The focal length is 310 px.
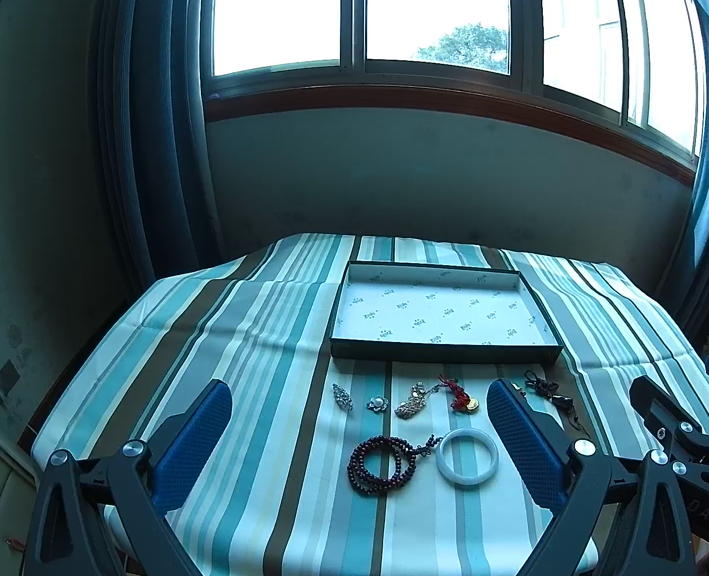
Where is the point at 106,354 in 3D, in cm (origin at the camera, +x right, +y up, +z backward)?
(-41.6, -10.7, -38.3)

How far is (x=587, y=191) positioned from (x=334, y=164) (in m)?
0.88

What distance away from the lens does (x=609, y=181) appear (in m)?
0.78

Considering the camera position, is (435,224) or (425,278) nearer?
(425,278)

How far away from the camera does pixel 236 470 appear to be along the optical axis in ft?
0.86

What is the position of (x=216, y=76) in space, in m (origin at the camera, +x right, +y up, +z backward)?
(-0.497, 0.763, -0.833)

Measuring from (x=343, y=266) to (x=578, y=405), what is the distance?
508mm

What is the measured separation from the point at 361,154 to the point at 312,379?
28.60 inches

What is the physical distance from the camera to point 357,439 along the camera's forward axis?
0.994 feet

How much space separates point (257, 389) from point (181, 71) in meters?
0.91

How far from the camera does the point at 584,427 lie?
28.0 centimetres

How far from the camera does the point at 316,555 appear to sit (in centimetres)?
19.3

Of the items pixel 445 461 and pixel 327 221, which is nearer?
pixel 445 461

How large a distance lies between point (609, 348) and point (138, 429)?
721 millimetres

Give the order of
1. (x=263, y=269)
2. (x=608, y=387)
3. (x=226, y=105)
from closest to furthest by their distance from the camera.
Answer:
(x=608, y=387) < (x=263, y=269) < (x=226, y=105)

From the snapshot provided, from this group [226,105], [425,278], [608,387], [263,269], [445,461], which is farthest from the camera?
[226,105]

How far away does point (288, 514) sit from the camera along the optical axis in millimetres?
227

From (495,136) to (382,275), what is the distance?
621 mm

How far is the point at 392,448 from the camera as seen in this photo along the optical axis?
289 millimetres

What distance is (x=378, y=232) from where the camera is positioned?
101.0 centimetres

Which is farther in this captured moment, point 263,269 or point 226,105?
point 226,105

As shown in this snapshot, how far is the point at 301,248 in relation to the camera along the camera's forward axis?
0.72m

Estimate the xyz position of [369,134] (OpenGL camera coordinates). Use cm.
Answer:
(4.3, 45.7, -84.1)
